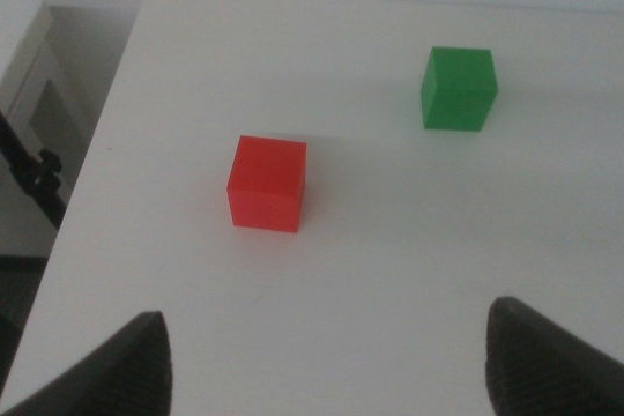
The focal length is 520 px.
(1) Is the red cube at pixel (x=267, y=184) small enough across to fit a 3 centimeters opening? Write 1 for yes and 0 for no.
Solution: 0
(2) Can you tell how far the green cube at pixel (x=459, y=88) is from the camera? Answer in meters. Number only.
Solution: 0.43
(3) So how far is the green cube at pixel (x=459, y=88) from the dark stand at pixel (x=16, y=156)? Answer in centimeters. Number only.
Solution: 39
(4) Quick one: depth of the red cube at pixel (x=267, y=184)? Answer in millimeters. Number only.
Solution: 369
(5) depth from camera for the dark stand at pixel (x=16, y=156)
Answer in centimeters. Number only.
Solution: 48
